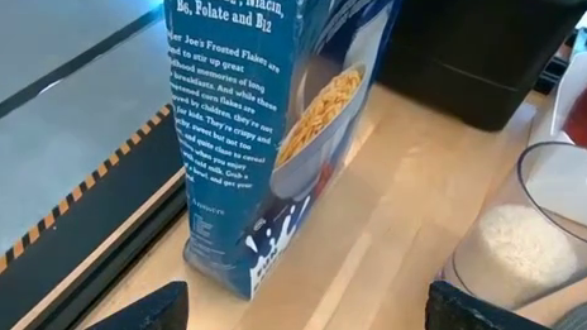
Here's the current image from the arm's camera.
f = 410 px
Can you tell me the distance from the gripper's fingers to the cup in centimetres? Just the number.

21

